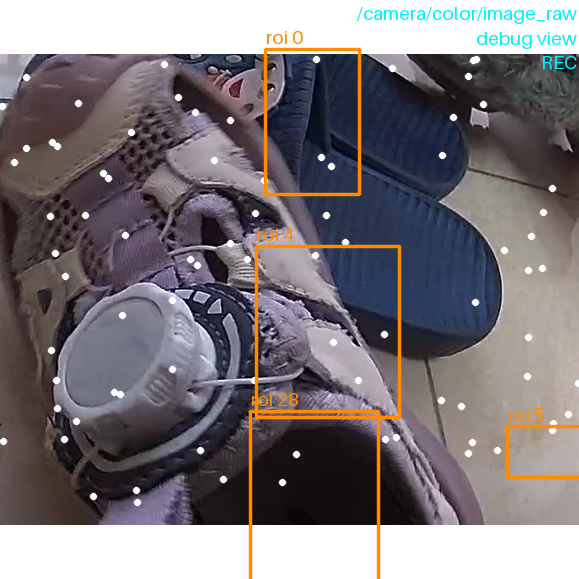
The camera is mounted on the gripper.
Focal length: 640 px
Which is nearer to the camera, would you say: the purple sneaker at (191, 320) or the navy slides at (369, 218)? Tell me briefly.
Going with the purple sneaker.
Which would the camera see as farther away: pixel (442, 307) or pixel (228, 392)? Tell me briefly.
I think pixel (442, 307).
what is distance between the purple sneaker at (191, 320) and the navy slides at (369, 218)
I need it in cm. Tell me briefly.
roughly 13.9 cm
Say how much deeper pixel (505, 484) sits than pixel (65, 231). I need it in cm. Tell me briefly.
Close to 10.4 cm.
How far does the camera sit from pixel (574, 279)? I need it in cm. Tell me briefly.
Somewhere near 33.1 cm.
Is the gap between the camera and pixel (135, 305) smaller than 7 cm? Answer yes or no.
No
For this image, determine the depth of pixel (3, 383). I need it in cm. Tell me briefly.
It's 17.4 cm away.
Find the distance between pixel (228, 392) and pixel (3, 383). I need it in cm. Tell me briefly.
Estimated: 10.7 cm.
